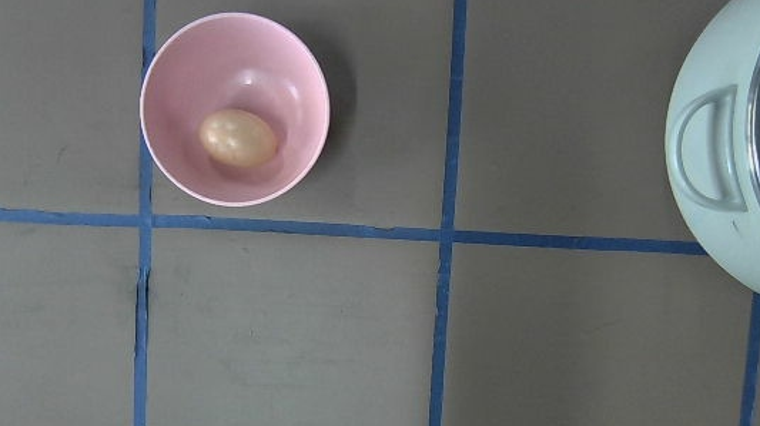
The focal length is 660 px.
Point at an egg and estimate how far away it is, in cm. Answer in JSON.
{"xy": [235, 136], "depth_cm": 48.2}
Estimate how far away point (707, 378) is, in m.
0.51
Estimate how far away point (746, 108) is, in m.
0.37
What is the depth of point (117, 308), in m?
0.54
